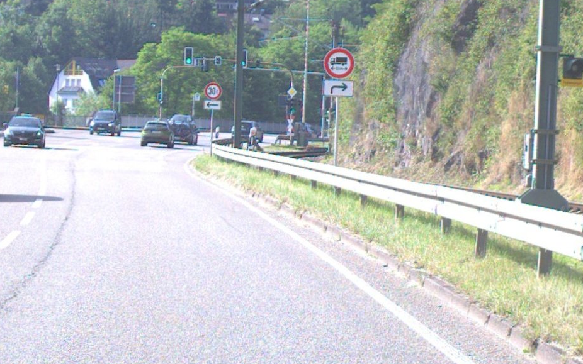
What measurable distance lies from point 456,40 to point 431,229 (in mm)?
49684

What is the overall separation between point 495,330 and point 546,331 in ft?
4.66

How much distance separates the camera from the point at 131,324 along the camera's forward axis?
16.1 m

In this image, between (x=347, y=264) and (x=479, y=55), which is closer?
(x=347, y=264)

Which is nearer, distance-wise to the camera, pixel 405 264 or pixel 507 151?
pixel 405 264

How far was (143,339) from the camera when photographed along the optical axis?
14957mm

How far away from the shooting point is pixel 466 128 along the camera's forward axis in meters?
70.7

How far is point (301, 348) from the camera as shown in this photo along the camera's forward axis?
14.5m

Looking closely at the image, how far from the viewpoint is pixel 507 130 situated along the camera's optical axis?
216 feet

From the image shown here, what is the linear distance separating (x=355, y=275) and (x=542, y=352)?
24.7 feet

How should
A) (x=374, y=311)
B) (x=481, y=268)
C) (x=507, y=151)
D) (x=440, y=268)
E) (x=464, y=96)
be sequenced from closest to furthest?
(x=374, y=311) < (x=481, y=268) < (x=440, y=268) < (x=507, y=151) < (x=464, y=96)

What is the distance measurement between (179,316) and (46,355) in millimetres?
2949

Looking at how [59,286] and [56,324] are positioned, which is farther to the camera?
[59,286]

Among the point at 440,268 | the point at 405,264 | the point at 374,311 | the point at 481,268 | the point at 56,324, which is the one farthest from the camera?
the point at 405,264

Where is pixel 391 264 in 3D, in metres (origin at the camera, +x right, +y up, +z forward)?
(1.05, -0.87, 22.75)

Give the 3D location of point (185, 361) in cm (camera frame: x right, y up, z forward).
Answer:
(-67, -113, 1363)

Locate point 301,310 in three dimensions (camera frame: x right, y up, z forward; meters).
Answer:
(0.08, -1.03, 17.37)

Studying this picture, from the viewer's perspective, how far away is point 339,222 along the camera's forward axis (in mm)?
30851

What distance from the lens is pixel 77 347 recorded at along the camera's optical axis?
14455mm

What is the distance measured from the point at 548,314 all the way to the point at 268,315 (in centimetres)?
308

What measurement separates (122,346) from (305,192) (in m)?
23.3

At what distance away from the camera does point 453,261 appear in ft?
66.0

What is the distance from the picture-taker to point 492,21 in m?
70.6
